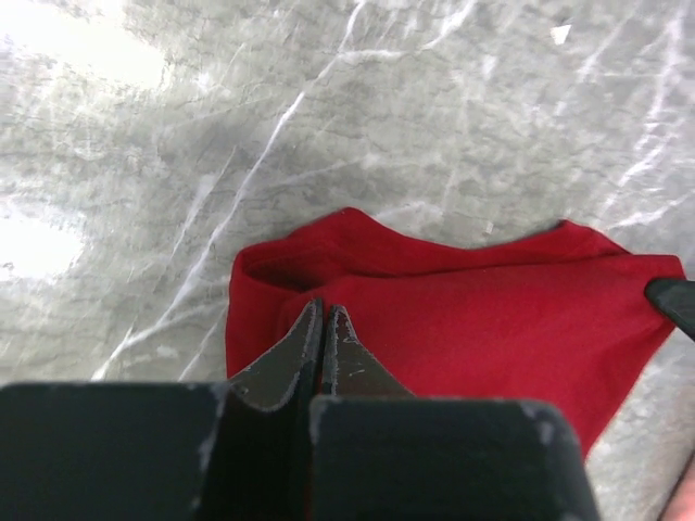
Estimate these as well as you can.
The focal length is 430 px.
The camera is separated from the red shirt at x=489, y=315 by 22.5 cm.
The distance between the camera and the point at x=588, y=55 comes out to 22.3 cm.
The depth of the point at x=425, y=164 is 20.3 cm.
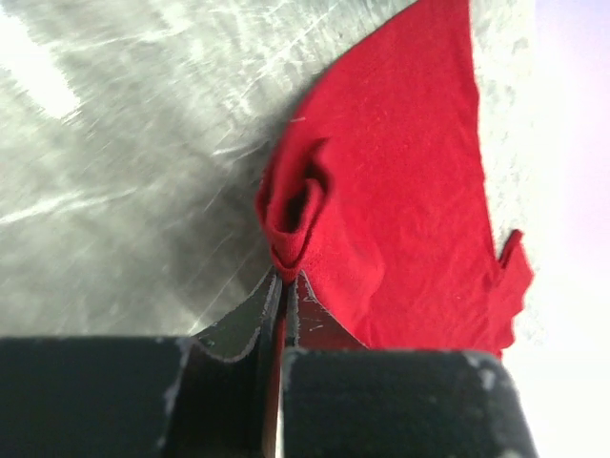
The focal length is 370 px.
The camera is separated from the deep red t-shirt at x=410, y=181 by 35.4 cm.
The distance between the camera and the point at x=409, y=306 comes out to 40.1 cm.
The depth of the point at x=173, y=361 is 3.3 cm.
